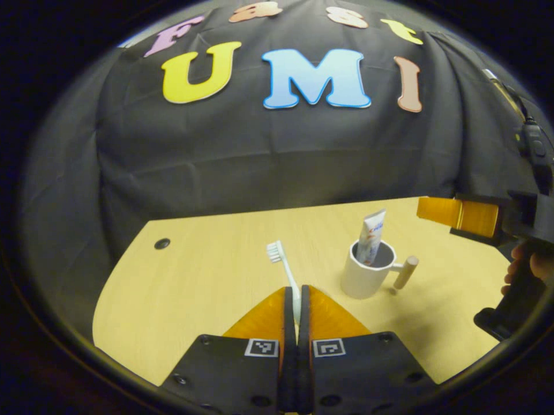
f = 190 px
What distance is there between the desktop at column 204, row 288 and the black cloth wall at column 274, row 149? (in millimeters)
Approx. 554 mm
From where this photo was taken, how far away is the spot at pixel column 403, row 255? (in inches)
Approx. 14.8 in
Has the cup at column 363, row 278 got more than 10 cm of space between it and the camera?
Yes
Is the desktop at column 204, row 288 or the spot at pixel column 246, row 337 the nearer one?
The spot at pixel column 246, row 337
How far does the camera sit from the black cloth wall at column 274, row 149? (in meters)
Approx. 0.648 m
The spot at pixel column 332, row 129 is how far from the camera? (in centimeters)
Approx. 60.8 cm
